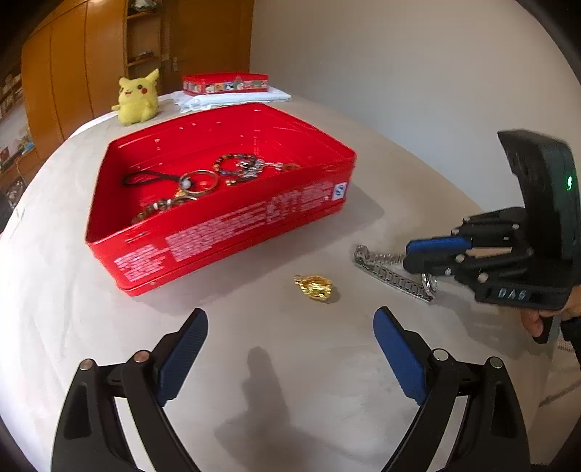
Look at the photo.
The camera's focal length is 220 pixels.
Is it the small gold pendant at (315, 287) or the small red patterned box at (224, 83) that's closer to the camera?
Should be the small gold pendant.
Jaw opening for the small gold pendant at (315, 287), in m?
It measures about 0.020 metres.
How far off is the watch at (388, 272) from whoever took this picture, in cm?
Roughly 19.2 centimetres.
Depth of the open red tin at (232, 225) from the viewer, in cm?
16.7 centimetres, roughly.
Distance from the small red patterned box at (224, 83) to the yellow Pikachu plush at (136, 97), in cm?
Best guess: 27.2 centimetres.
